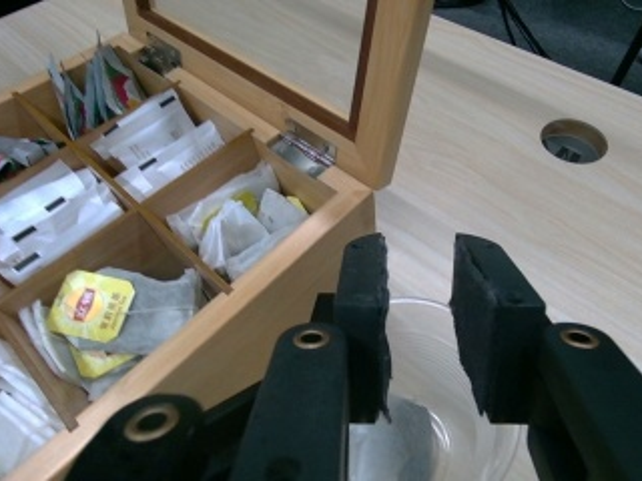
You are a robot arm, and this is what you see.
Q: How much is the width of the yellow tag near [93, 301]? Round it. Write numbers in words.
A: three centimetres
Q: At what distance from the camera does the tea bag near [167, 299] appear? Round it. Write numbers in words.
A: nineteen centimetres
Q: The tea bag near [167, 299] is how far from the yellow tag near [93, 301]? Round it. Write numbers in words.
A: three centimetres
